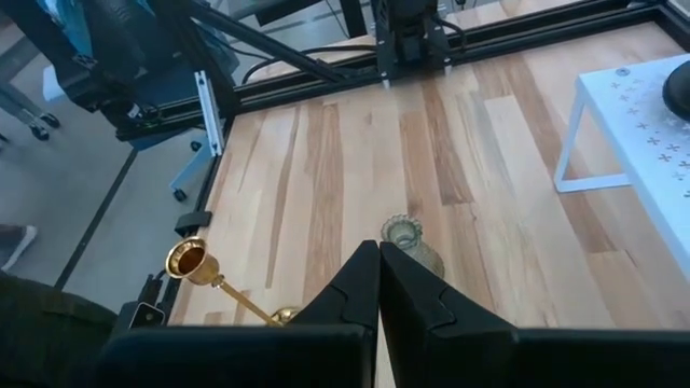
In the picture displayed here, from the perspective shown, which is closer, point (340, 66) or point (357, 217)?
point (357, 217)

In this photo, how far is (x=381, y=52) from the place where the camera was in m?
0.640

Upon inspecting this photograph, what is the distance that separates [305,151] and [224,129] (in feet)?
0.652

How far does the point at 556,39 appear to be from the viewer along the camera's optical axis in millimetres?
561

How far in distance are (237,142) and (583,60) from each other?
58.1 centimetres

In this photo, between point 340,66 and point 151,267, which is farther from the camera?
point 151,267

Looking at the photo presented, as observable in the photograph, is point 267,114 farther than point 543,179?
Yes

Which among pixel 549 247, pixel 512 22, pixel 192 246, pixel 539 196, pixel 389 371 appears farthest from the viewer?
pixel 512 22

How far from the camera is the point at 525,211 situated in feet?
1.327

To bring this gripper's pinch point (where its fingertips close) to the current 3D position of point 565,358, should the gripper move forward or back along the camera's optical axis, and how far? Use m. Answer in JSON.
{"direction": "back", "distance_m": 0.074}

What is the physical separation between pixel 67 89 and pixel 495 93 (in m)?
0.768

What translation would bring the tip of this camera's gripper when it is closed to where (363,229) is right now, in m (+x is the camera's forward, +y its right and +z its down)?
(0.345, 0.014, 0.025)

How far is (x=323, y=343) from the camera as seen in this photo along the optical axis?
3.4cm

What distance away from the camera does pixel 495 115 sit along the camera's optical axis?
19.97 inches

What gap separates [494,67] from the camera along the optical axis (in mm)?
571

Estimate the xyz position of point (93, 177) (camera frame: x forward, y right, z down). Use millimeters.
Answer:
(2245, -1632, -117)

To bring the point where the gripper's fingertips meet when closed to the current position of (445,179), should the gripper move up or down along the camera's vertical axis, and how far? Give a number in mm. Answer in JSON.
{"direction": "up", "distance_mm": 40}

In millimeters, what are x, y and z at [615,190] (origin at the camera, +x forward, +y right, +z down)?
(390, 304, -6)

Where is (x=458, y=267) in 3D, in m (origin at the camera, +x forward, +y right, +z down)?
(0.387, 0.126, 0.080)

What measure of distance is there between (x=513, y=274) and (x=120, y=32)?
1.785 meters

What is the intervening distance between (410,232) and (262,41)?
0.434 metres

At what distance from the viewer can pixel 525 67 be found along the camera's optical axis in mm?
550

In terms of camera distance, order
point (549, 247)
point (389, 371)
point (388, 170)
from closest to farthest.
point (389, 371), point (549, 247), point (388, 170)

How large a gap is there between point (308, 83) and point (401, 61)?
177 mm

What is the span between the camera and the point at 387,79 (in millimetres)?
604

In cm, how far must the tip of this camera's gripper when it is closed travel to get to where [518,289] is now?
30.8

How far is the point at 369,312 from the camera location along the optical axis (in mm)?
63
